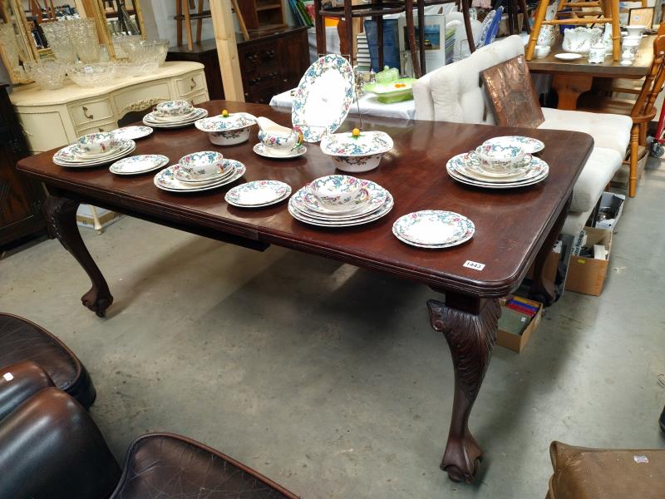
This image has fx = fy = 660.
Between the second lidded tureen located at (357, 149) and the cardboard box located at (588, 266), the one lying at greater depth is the cardboard box.
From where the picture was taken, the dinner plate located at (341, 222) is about 1.67 m away.
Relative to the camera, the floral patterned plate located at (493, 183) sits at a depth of 1.80 m.
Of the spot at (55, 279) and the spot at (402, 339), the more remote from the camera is the spot at (55, 279).
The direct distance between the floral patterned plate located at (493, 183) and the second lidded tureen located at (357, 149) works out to 0.42 m.
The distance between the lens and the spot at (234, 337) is 2.46 m.
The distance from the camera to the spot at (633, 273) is 2.60 m.
